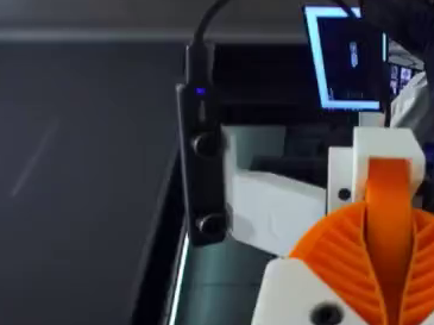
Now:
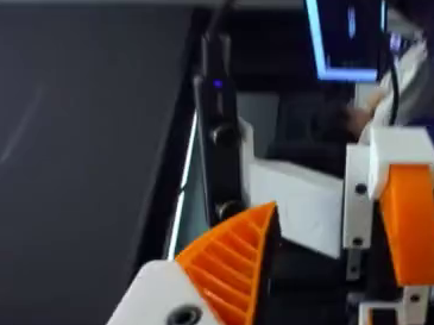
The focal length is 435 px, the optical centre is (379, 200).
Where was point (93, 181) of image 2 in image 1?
[99, 215]
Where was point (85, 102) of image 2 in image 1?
[93, 138]
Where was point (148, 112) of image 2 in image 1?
[154, 146]
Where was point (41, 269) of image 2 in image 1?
[44, 305]
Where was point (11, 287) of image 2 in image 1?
[13, 324]
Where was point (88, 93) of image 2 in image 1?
[96, 129]
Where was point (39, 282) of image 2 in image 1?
[42, 318]
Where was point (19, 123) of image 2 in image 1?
[28, 159]
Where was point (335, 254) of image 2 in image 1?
hidden
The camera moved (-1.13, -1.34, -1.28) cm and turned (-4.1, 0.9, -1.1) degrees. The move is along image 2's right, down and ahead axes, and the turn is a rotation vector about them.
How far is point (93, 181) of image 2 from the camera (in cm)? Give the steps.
Same point in image 1: (99, 215)
Lens distortion: small
Corrected for the turn = (99, 215) rotated by (4.1, -0.9, 1.1) degrees = (89, 178)
Shift in x = 89 - 93 = -4 px, too small to triangulate
Estimated depth ≈ 229.6 cm
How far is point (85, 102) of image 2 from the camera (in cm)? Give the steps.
Same point in image 1: (93, 138)
Lens distortion: small
Corrected for the turn = (93, 138) rotated by (4.1, -0.9, 1.1) degrees = (81, 99)
Shift in x = 81 - 85 = -4 px, too small to triangulate
Estimated depth ≈ 244.8 cm
